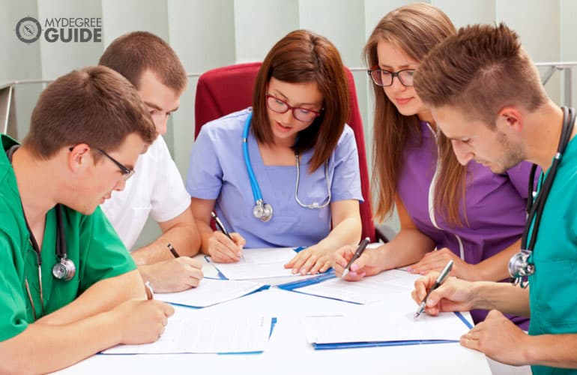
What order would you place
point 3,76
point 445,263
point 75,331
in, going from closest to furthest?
point 75,331 → point 445,263 → point 3,76

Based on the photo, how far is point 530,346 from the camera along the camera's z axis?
1.30 metres

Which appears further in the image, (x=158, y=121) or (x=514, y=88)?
(x=158, y=121)

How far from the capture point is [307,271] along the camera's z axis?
189 centimetres

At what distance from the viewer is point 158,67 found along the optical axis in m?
2.01

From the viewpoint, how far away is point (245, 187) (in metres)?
2.24

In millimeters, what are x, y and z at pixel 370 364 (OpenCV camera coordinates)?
(145, 313, 1278)

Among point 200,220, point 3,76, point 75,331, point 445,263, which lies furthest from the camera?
point 3,76

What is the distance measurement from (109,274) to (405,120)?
968mm

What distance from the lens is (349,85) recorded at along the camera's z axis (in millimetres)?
2379

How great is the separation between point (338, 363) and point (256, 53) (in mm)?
2254

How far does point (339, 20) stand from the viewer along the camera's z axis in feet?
11.0

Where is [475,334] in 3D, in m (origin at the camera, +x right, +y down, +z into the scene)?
(0.35, 0.27, 1.35)

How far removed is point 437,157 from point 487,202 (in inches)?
7.2

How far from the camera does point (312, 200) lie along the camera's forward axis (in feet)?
7.37

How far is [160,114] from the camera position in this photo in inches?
79.9

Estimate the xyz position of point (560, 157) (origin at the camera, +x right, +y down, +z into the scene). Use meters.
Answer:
(0.50, -0.06, 1.32)

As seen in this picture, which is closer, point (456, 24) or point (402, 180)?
point (402, 180)

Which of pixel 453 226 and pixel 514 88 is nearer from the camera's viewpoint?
pixel 514 88

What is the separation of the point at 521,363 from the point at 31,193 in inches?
37.5

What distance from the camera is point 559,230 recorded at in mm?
1324

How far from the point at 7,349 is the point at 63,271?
0.78ft

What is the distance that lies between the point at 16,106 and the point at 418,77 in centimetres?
225
